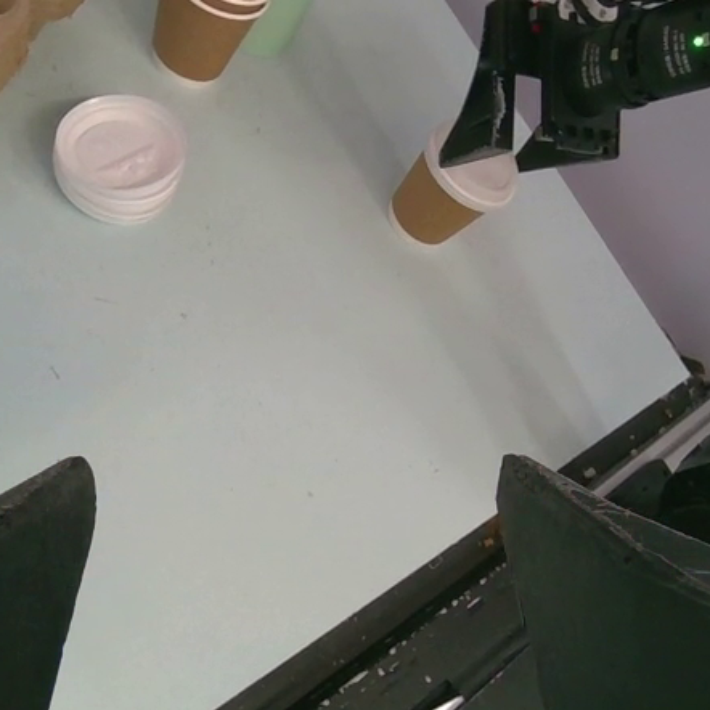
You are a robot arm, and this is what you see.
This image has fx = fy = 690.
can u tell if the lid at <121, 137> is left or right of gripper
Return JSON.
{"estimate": "left"}
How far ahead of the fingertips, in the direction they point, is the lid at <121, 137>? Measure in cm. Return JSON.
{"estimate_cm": 38.9}
